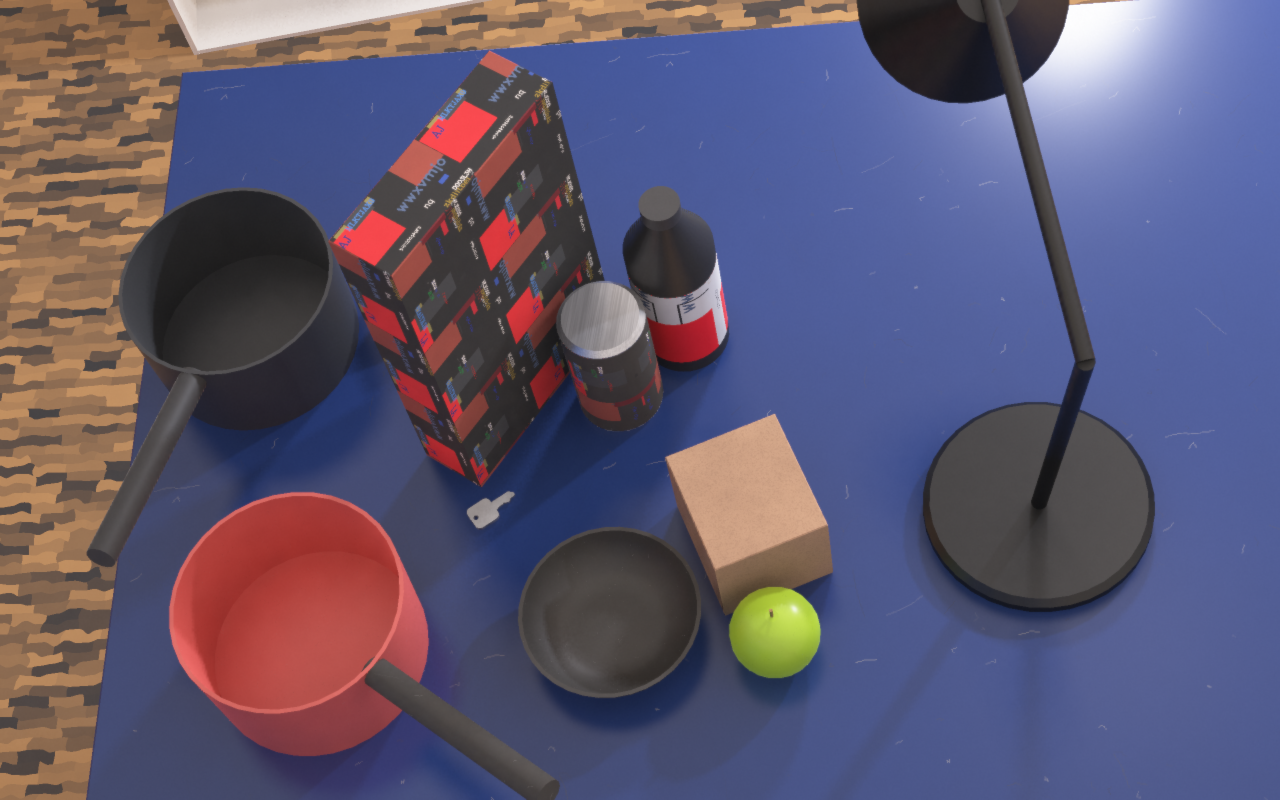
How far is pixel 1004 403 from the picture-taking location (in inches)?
64.23

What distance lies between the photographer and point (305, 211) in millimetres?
1681

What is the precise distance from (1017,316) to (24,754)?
4.033ft

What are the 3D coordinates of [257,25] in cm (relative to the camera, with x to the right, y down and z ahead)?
(-48.8, -47.8, 274.3)

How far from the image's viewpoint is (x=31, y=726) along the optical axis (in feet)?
7.61

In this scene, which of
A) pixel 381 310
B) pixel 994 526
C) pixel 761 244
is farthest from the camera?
pixel 761 244

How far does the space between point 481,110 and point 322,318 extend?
278 millimetres

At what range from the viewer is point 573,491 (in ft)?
5.38

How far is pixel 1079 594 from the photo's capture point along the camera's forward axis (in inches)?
60.31

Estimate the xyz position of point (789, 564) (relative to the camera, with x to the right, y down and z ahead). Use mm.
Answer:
(107, 118, 1542)

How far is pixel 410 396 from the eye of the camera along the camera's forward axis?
5.159ft

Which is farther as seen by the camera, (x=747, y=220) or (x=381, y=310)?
(x=747, y=220)

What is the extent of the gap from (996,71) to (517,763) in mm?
547

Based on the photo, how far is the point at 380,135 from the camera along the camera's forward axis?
1.83m

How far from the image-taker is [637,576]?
1.59 meters

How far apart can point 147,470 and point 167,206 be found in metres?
0.33

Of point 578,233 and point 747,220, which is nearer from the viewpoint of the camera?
point 578,233

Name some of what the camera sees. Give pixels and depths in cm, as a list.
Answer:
- bowl [609,612]: 158.5 cm
- box [474,265]: 147.3 cm
